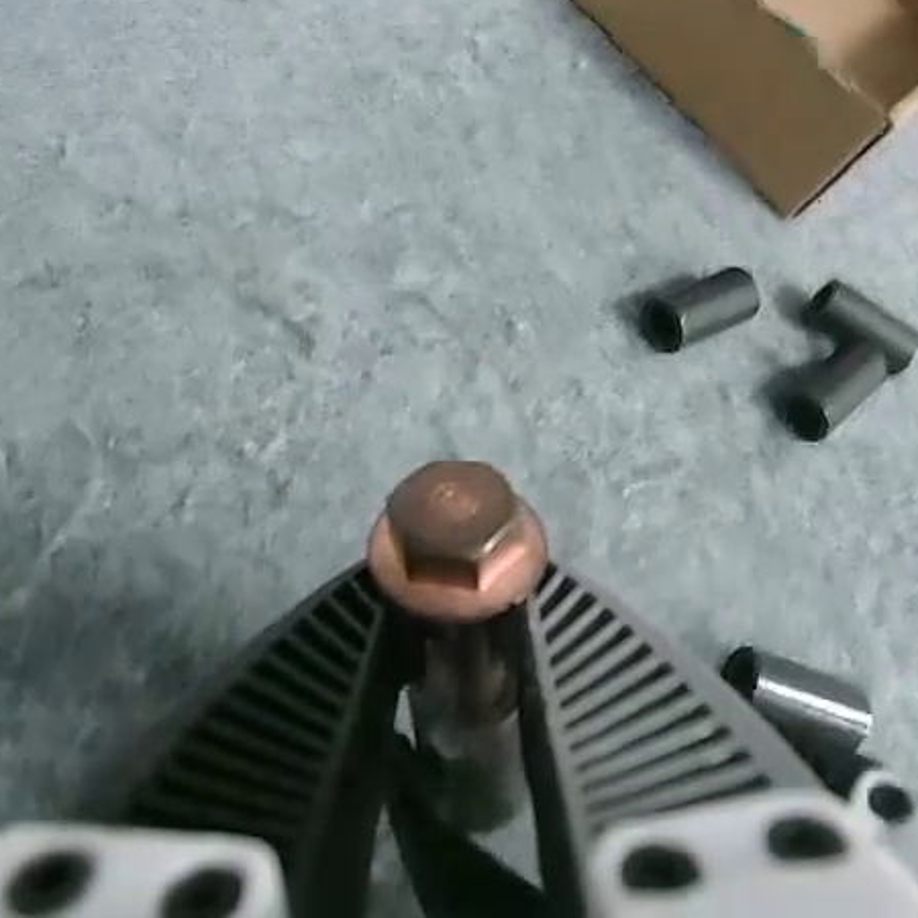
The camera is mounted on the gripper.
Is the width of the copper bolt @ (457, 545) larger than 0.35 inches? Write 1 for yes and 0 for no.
1
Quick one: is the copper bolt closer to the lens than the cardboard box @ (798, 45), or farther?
Closer
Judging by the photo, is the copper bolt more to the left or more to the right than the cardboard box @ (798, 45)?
Left
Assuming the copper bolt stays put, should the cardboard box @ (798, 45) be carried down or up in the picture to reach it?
Down
